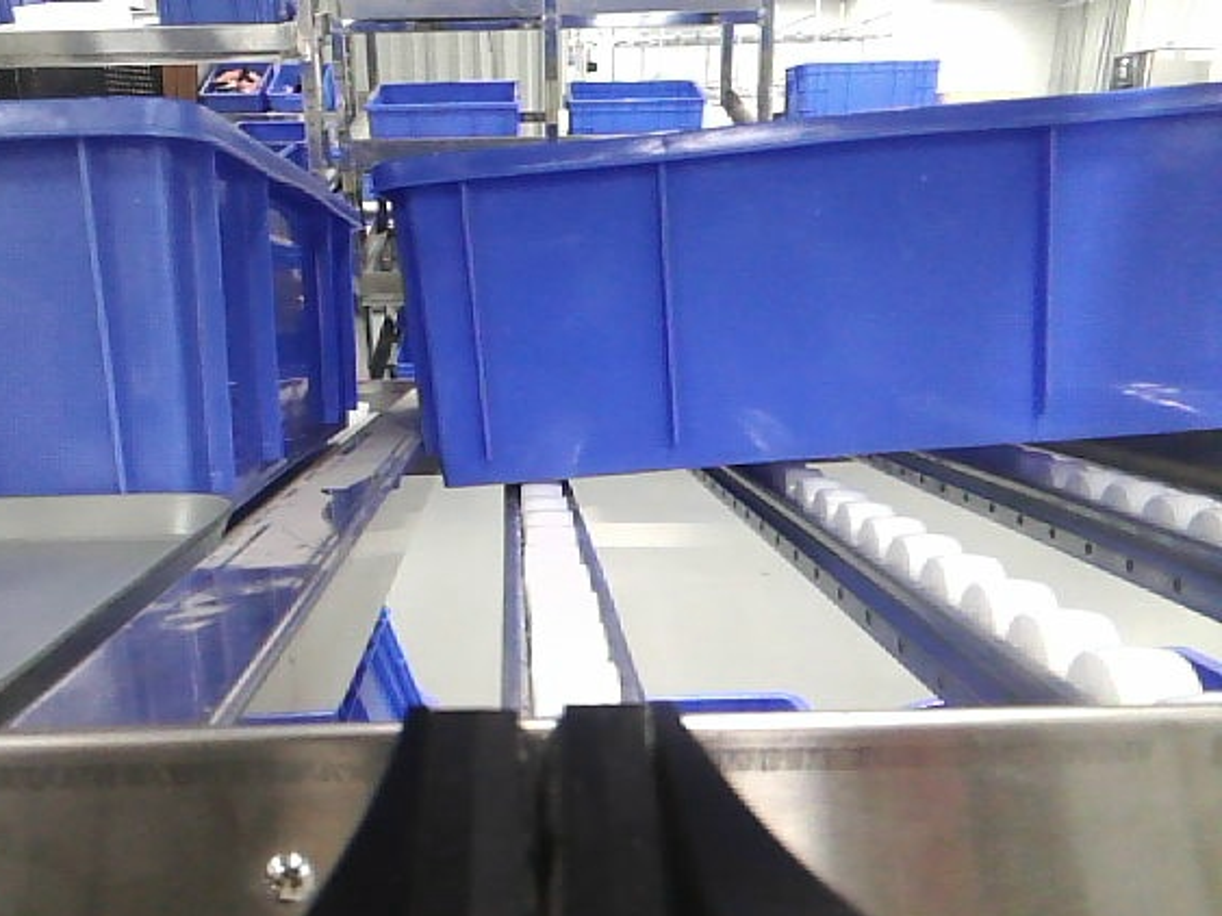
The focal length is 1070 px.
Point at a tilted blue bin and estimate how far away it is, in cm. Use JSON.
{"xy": [810, 285], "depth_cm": 55.0}
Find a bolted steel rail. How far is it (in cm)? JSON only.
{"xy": [96, 834], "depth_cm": 17.7}
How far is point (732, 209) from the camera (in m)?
0.541
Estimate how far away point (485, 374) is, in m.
0.564
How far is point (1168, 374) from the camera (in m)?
0.555
